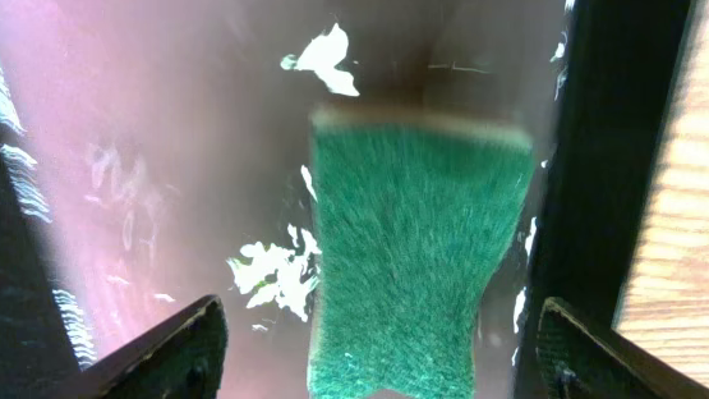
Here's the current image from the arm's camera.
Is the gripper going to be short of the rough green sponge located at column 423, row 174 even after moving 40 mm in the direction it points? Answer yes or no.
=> no
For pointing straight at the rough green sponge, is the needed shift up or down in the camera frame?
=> up
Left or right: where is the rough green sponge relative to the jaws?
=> right
